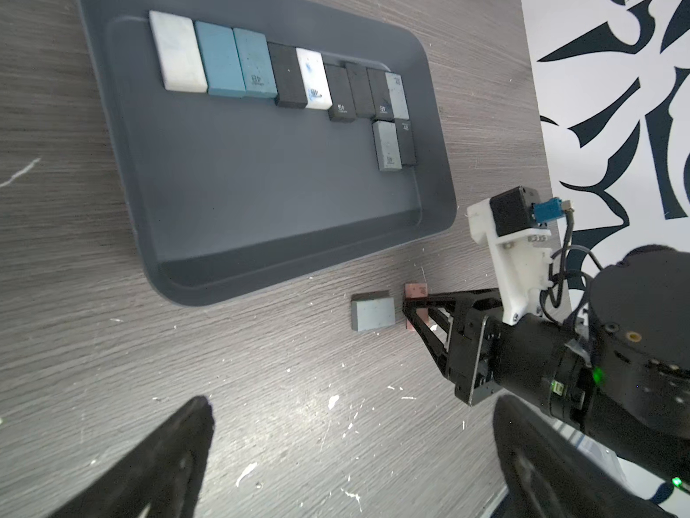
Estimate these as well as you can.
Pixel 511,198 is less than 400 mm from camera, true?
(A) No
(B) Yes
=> (B)
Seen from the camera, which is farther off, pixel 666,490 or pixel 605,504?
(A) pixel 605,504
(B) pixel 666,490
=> (B)
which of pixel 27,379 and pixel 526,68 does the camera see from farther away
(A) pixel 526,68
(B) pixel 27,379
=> (A)
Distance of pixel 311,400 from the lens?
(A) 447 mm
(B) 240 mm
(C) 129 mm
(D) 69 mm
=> (B)
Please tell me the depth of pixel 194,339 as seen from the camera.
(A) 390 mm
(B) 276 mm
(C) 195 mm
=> (C)
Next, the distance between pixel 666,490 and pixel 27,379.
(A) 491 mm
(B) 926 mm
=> (B)
